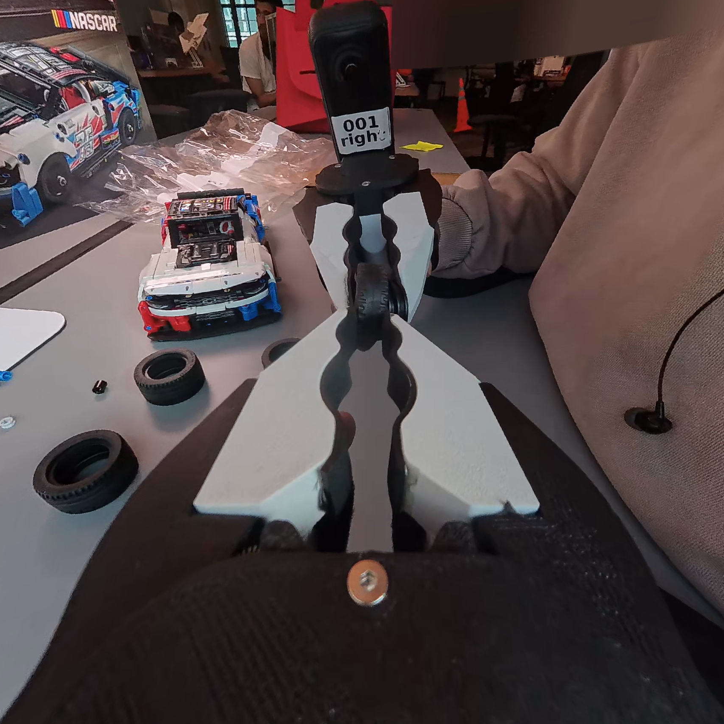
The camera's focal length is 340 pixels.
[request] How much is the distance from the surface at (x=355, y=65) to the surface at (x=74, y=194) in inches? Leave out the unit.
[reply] 21.3
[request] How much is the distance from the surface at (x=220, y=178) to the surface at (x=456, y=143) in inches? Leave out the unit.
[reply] 167.0
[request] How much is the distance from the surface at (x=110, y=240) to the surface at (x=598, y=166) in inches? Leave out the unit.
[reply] 22.8
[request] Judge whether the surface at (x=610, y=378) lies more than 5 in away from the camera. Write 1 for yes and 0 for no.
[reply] 1
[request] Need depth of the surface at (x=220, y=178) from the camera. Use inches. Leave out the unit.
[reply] 22.4
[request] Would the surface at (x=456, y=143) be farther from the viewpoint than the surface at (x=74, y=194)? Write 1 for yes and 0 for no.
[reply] 1
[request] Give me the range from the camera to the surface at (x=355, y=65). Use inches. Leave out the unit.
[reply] 7.6
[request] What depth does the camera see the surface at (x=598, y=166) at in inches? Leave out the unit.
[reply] 9.5
